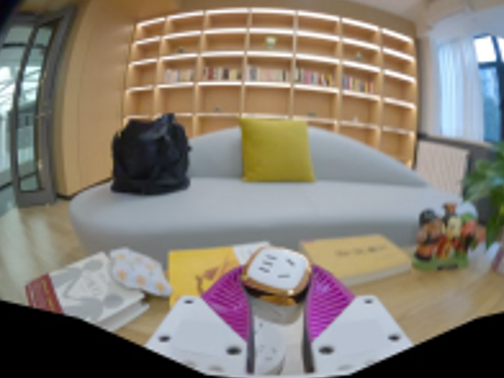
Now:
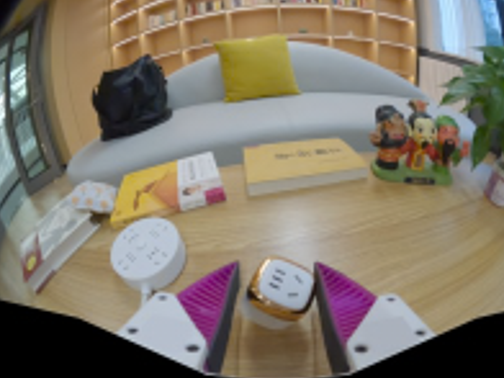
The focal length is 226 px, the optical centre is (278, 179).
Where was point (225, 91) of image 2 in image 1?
[243, 169]
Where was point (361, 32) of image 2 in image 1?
[365, 117]
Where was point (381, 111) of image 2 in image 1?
[425, 215]
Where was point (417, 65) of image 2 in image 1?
[415, 150]
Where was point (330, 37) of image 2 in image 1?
[336, 122]
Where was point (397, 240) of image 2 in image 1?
[442, 314]
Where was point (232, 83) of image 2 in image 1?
[253, 163]
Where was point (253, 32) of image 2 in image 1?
[264, 109]
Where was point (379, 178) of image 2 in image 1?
[418, 269]
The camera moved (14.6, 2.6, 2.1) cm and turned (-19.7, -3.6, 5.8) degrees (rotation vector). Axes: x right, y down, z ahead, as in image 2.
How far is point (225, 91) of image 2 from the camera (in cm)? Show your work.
In image 1: (243, 169)
Lens distortion: too large to triangulate
Depth: about 112.2 cm
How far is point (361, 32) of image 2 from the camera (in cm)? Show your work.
In image 1: (365, 117)
Lens distortion: too large to triangulate
Depth: about 220.5 cm
